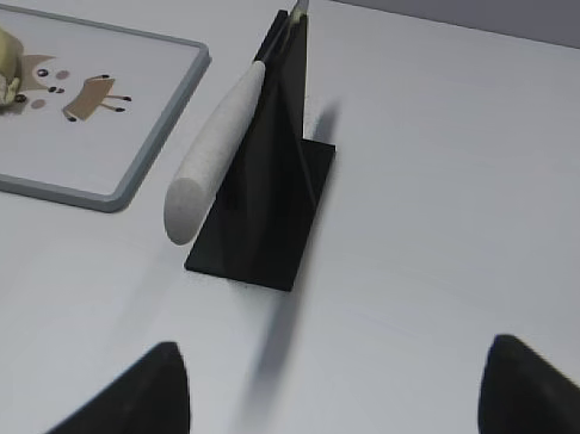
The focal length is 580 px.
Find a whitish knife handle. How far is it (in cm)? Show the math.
Position in the image: (203, 169)
Edge pixels: (195, 140), (232, 159)
Span in pixels = sqrt((232 - 195)^2 + (159 - 140)^2) = 42 px
Physical span: about 2.0 cm
Depth = focal length * physical span / span in pixels = 580 * 2.0 / 42 = 27.6 cm
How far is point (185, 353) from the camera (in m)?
0.377
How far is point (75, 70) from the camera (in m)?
0.530
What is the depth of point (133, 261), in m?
0.417
